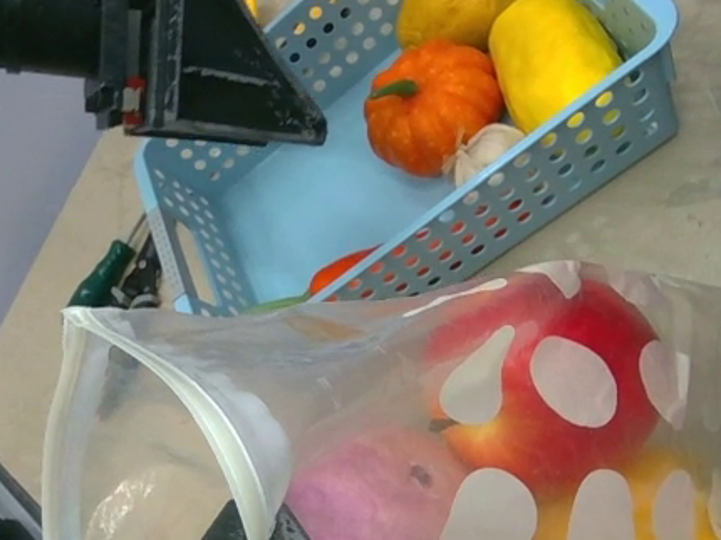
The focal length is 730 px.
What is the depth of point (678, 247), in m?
0.366
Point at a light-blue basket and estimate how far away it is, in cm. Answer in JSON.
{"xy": [259, 212], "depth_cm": 54.8}
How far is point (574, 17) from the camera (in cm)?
38.1
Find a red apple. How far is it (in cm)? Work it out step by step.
Pixel: (535, 388)
Edge pixels: (505, 288), (589, 472)
Size in the image = √((589 − 505)² + (472 − 288)²) = 202 px
Actual size ≈ 5.4 cm
Depth = focal length × actual size ÷ size in the image = 730 × 5.4 ÷ 202 = 19.5 cm
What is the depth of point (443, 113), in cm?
41.9
